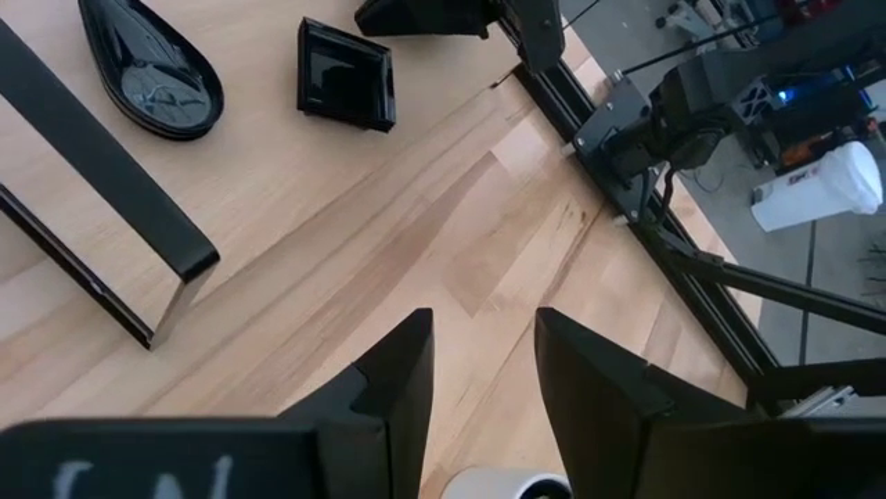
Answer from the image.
<question>tool tip to the glossy black teardrop plate at [161, 82], distance please
Answer in cm. Leave out the unit.</question>
<answer>22.7</answer>
